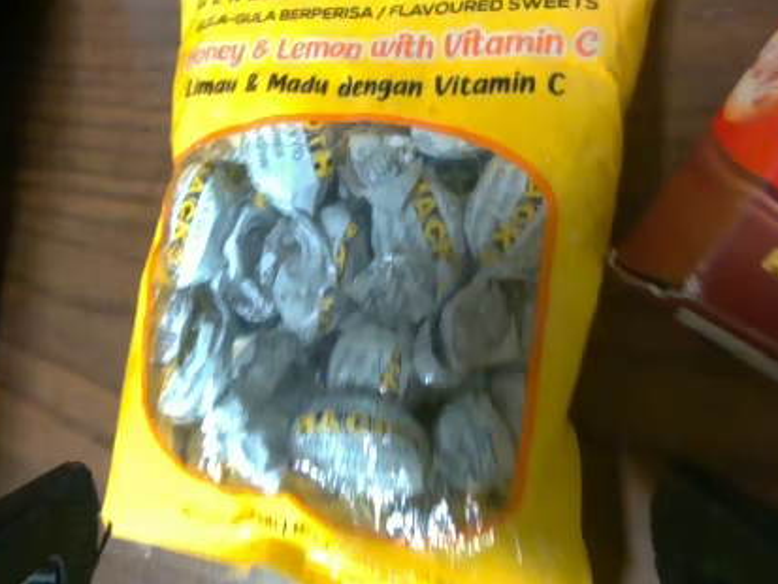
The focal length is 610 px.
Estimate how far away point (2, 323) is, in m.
0.185
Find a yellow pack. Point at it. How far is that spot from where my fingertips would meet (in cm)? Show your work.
Where the fingertips would meet: at (364, 512), depth ≈ 9.5 cm
Yellow pack: at (405, 80), depth ≈ 11.1 cm
Ahead = object depth - fingertip depth = 11.1 - 9.5 = 1.6 cm
Right of the fingertips ≈ 0.8 cm
Down from the fingertips ≈ -7.3 cm
Straight-line distance = √(ahead² + right² + down²) = √(1.6² + 0.8² + (-7.3)²) = 7.5 cm
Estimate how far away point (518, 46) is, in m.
0.107
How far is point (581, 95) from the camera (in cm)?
10.2
